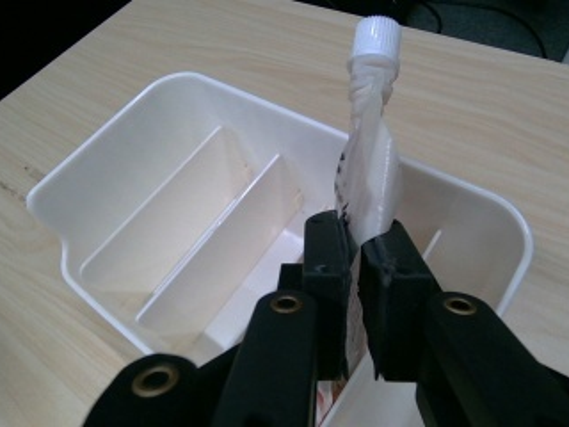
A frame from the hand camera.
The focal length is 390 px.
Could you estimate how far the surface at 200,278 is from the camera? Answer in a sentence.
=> The z-distance from the camera to the surface at 200,278 is 22.6 centimetres.
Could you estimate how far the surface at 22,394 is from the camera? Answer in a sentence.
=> The z-distance from the camera to the surface at 22,394 is 26.1 centimetres.
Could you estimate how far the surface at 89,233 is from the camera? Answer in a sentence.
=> The z-distance from the camera to the surface at 89,233 is 25.3 centimetres.
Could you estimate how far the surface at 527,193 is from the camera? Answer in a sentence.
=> The z-distance from the camera to the surface at 527,193 is 25.6 centimetres.
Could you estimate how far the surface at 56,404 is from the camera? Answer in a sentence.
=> The z-distance from the camera to the surface at 56,404 is 25.2 centimetres.
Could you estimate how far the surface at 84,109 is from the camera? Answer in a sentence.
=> The z-distance from the camera to the surface at 84,109 is 40.6 centimetres.
